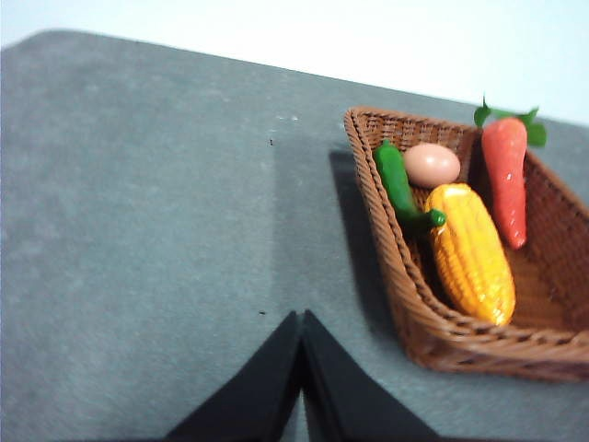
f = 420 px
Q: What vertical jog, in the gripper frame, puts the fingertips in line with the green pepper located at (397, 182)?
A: Down: 2.7 centimeters
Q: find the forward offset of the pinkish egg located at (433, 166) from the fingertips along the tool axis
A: About 30.5 centimeters
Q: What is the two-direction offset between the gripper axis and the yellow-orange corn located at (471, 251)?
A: Right: 11.3 centimeters and down: 4.6 centimeters
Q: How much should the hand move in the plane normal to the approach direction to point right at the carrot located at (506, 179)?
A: Right: 19.3 centimeters and down: 3.1 centimeters
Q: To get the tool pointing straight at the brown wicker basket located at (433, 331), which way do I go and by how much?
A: Right: 6.6 centimeters and down: 5.6 centimeters
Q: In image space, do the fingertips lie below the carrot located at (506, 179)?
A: Yes
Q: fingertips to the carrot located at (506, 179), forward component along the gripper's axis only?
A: About 28.2 centimeters
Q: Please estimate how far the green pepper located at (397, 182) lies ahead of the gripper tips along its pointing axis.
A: About 25.6 centimeters
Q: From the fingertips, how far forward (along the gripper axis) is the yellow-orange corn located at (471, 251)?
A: About 15.0 centimeters
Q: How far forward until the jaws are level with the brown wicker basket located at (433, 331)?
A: About 7.5 centimeters
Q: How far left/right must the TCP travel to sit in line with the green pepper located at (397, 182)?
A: Right: 8.4 centimeters
